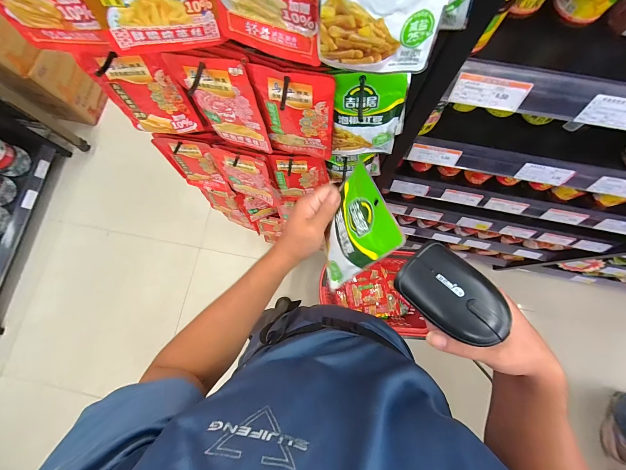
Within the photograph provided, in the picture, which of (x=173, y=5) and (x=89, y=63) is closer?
(x=173, y=5)

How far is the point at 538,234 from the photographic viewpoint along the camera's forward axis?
82.6 centimetres

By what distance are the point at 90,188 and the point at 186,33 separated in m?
1.73

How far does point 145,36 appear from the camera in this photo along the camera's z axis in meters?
0.28

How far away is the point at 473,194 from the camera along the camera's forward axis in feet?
2.25

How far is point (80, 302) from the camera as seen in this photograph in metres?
1.53

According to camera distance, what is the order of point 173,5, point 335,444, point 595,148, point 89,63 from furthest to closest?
point 595,148 > point 89,63 > point 173,5 > point 335,444

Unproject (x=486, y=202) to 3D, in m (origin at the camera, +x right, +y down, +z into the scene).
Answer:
(0.448, -0.085, 0.692)

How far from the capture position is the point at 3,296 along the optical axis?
1276 mm

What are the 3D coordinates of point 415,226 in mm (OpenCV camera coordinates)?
(400, -33, 1043)

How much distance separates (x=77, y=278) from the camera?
60.40 inches

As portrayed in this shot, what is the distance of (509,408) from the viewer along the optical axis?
11.84 inches

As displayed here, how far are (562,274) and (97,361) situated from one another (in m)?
2.39

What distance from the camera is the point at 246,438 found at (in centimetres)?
19.5

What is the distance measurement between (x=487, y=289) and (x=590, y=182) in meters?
0.50

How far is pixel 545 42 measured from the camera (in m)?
0.42

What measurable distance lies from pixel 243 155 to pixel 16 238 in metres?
1.56

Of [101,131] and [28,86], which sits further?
[101,131]

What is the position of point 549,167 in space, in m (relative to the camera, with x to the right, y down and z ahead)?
(0.454, -0.131, 0.514)

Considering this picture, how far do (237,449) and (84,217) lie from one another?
1905 millimetres

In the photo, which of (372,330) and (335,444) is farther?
(372,330)

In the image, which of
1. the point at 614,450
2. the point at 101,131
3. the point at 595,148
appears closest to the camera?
the point at 595,148

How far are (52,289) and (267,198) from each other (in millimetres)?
1588
